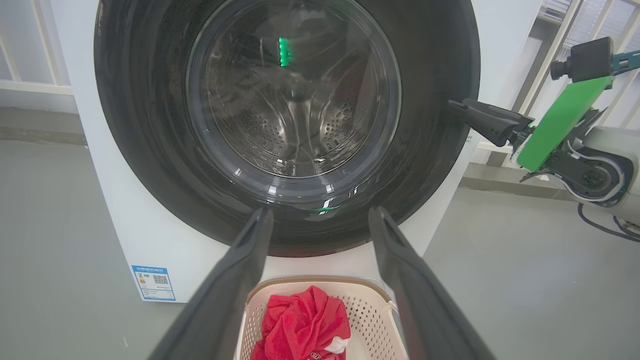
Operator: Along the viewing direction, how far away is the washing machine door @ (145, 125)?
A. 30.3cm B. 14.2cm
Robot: A
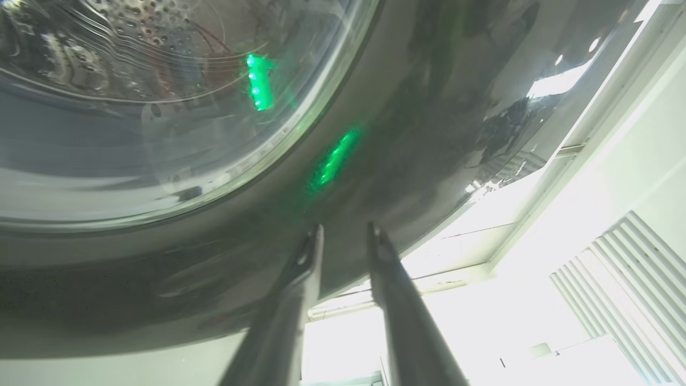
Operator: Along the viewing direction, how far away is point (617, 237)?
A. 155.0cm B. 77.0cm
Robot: A
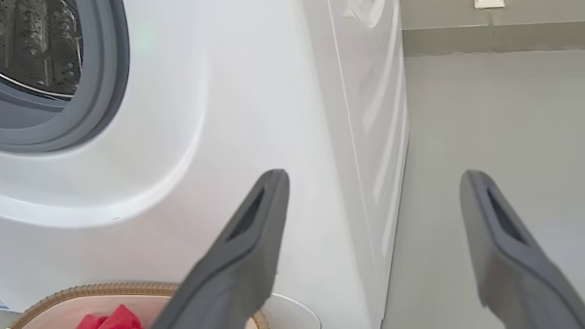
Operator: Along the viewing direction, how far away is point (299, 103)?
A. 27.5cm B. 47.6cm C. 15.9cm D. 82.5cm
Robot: A
